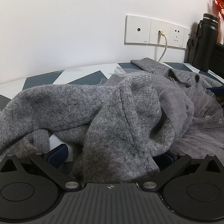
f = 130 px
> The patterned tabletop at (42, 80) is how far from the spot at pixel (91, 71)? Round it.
13 centimetres
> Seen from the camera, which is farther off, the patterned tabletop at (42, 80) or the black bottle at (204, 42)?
The black bottle
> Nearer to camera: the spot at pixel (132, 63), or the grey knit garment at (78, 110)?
The grey knit garment at (78, 110)
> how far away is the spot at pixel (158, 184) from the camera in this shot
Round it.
6 centimetres
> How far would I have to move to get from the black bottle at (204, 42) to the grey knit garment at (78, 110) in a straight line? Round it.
55 centimetres
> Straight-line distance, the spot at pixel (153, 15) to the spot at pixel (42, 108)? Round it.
44 centimetres
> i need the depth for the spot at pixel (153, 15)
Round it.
34 centimetres
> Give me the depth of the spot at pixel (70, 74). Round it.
32 centimetres
